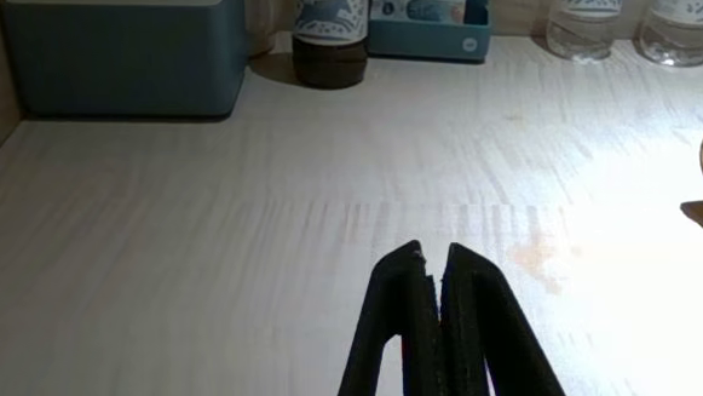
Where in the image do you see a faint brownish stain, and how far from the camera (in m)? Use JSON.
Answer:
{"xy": [545, 253], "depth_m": 0.476}

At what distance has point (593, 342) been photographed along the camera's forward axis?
405 millimetres

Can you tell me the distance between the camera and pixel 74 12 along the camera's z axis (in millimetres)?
581

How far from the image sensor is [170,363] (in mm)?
391

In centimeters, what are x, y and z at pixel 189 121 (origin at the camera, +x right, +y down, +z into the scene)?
(-12.5, -5.7, 62.5)

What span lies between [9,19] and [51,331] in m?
0.273

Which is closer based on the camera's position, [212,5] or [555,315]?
[555,315]

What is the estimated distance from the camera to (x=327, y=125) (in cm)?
62.7

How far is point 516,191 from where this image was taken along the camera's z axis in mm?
540

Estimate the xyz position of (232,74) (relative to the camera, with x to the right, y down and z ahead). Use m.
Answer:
(-0.091, -0.094, 0.630)

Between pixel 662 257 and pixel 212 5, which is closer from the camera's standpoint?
pixel 662 257

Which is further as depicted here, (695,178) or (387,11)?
(387,11)

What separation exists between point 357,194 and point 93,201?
173mm

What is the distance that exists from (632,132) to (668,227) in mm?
140

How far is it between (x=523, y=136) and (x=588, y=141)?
0.050m

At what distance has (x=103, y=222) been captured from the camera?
502 mm

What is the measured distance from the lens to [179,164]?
22.34 inches

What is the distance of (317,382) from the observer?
1.244 ft
